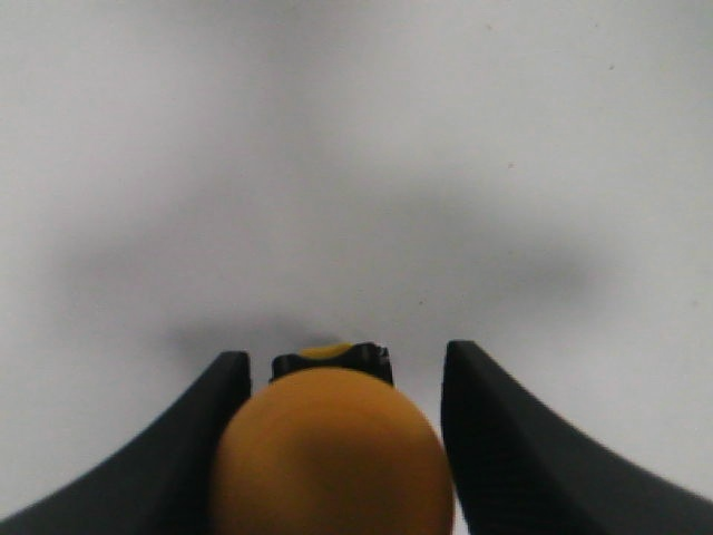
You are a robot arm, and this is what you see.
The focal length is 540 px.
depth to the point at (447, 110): 17.4 cm.
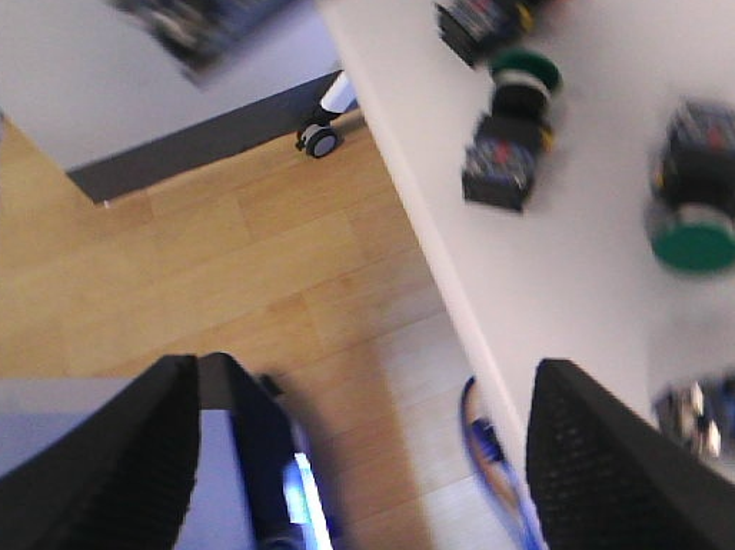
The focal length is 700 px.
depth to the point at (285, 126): 126.6 cm.
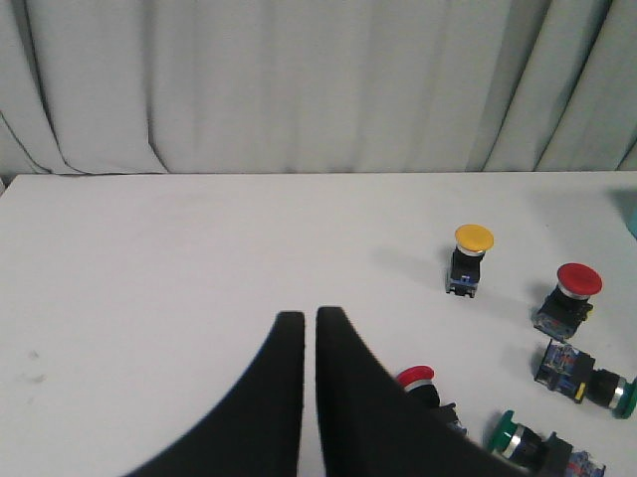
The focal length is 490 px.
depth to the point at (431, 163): 70.4 cm.
